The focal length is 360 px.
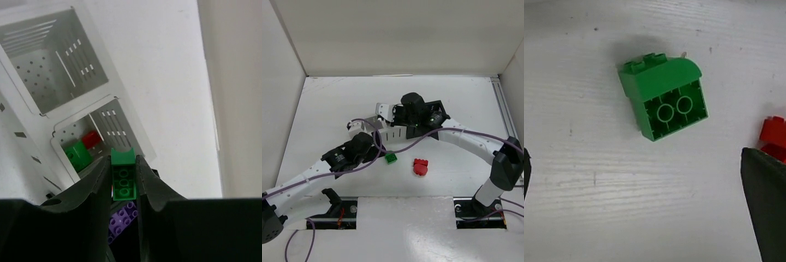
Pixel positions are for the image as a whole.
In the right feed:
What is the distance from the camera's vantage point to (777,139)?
0.995 feet

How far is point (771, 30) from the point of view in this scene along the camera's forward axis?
0.990ft

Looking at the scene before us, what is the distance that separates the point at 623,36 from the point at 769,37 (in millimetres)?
132

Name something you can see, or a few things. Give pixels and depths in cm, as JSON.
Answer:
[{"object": "loose green brick", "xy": [663, 98], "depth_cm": 25.7}]

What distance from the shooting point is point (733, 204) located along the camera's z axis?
32.5 cm

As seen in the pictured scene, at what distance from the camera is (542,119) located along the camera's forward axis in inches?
9.30

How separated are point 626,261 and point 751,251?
5.15 inches

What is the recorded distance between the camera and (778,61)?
313mm

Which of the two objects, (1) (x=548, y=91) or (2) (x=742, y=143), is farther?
(2) (x=742, y=143)

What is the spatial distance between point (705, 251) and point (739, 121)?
120mm

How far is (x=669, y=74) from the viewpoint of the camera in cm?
23.5

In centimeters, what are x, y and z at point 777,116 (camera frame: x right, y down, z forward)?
(11.1, -1.4, 32.5)

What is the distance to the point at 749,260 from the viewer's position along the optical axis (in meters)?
0.350

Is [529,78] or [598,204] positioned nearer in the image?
[529,78]

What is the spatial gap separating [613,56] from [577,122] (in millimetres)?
52

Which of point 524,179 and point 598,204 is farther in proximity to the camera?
point 598,204

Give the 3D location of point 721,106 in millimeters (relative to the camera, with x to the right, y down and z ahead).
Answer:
(55, -20, 297)

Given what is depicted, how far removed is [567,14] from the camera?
0.228m
